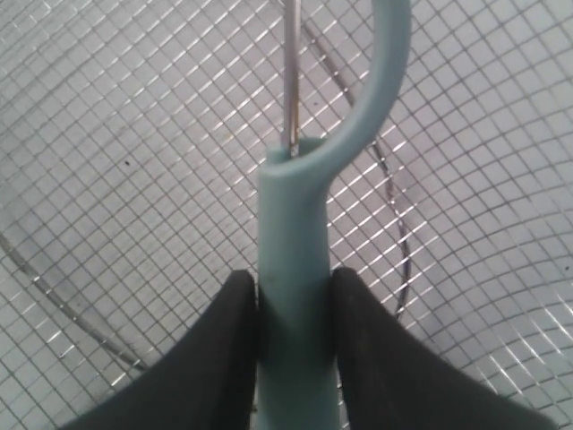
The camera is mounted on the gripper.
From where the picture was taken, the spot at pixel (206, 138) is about 0.30 m away.
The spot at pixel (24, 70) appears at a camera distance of 0.29 m.
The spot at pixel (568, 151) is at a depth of 0.25 m.
